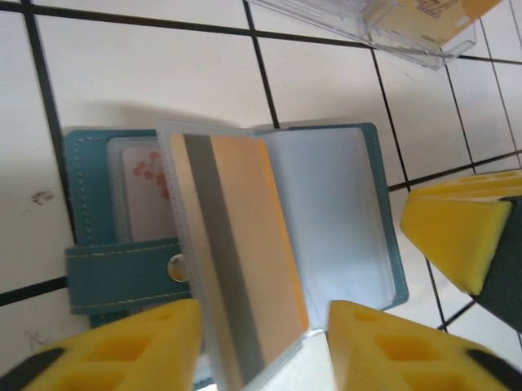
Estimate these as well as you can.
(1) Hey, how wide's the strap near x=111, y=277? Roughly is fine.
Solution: Roughly 22 millimeters.
